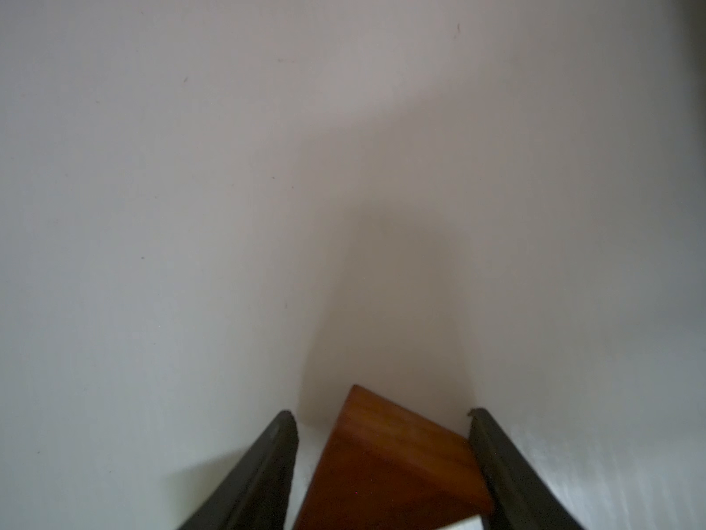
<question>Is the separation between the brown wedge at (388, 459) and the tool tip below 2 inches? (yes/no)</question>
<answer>yes</answer>
